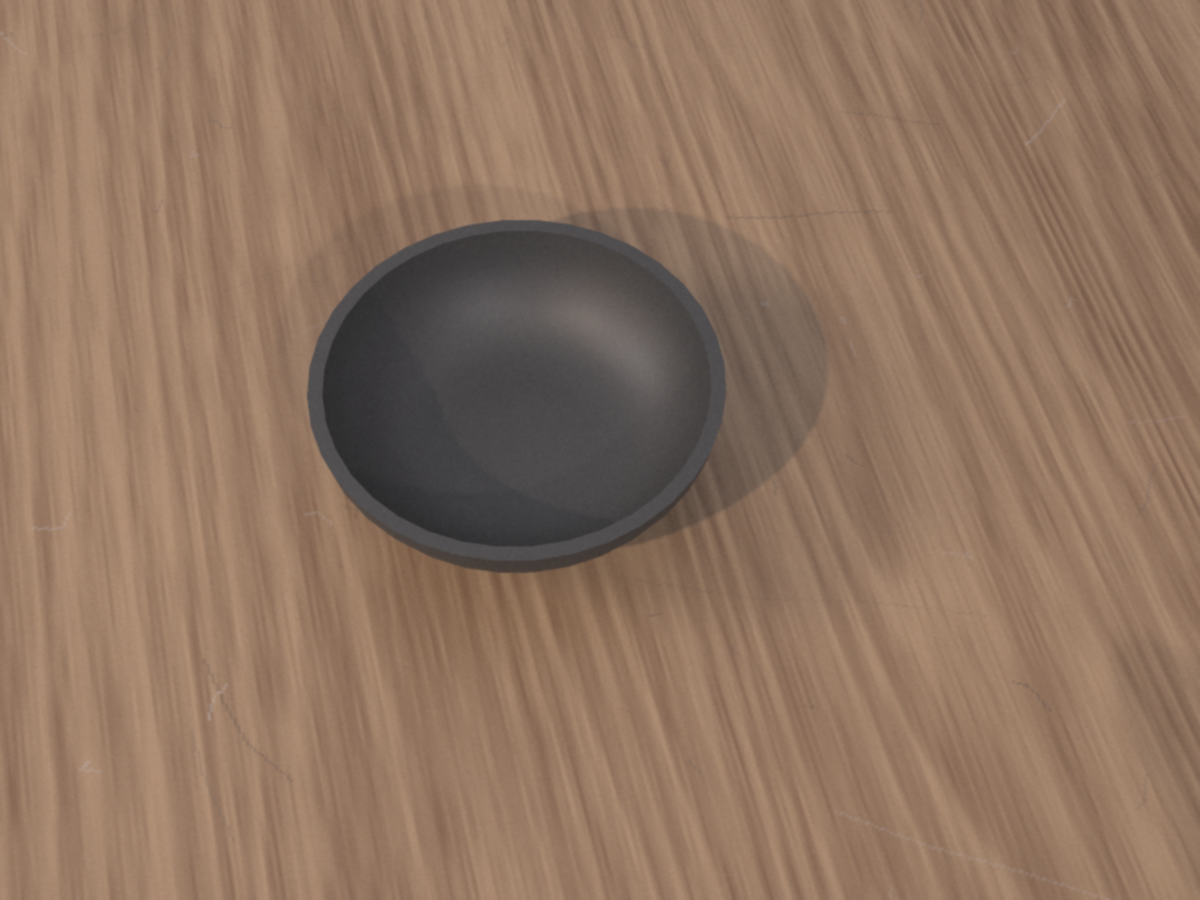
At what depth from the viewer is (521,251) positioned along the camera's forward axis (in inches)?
15.43

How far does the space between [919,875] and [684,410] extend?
0.103m

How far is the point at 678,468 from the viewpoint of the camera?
36.8 centimetres

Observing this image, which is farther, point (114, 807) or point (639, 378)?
point (639, 378)

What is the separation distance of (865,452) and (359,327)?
0.355 feet

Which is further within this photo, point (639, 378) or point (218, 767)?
point (639, 378)

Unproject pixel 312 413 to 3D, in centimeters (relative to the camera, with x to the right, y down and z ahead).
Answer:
(-5.6, -0.7, 36.2)

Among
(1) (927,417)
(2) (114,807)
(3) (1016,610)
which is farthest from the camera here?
(1) (927,417)

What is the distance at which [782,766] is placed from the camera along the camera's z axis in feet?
1.145

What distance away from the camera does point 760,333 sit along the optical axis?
405mm

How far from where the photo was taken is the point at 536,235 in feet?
1.276

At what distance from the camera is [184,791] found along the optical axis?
34.5cm

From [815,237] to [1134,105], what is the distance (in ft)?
0.292

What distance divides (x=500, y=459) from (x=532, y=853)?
0.084 meters

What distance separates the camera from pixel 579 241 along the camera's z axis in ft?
1.272

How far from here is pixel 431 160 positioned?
1.419 ft

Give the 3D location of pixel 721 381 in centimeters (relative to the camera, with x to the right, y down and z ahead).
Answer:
(2.4, -1.4, 36.7)

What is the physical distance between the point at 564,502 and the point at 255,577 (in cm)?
6.4

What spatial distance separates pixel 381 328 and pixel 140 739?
97 millimetres

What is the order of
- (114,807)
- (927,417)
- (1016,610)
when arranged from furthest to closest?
(927,417) > (1016,610) > (114,807)

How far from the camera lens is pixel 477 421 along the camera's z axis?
0.387 m

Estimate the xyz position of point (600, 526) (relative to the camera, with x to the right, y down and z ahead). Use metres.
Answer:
(0.000, 0.015, 0.369)
